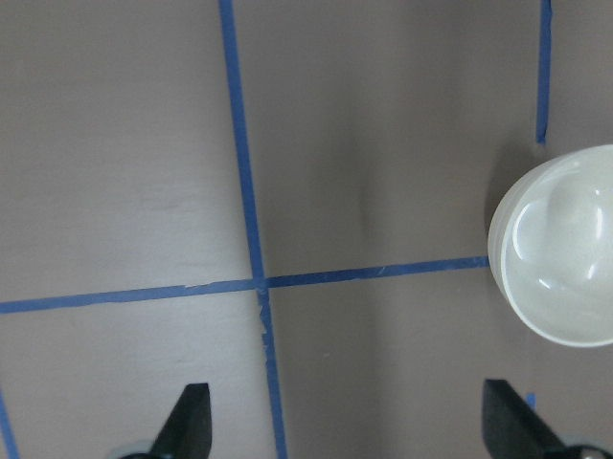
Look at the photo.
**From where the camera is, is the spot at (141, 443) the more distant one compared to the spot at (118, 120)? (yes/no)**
yes

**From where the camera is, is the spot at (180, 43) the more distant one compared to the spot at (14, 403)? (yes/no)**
no

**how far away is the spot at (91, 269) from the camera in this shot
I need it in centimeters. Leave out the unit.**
36.4

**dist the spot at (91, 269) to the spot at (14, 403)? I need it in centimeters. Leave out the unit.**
14.4

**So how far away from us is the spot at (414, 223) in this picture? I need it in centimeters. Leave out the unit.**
37.4

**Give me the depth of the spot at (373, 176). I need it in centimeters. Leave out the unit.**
36.2

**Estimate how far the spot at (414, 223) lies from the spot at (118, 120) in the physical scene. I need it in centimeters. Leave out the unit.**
24.9

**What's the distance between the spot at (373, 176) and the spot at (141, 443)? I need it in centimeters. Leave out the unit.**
31.7

